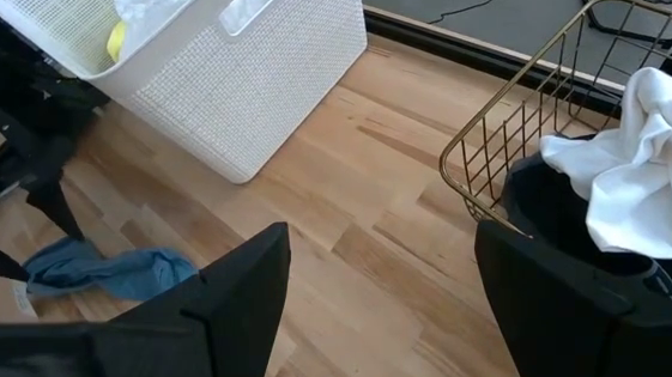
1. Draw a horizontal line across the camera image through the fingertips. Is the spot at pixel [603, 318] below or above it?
below
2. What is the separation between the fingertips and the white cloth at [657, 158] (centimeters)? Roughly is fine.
24 centimeters
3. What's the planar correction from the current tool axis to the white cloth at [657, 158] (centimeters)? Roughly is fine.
right 19 centimeters, then down 3 centimeters
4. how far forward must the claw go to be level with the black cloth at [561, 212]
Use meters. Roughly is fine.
0.19 meters
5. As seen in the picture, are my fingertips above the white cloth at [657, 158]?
no
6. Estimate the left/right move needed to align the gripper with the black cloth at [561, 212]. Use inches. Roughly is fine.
right 6 inches
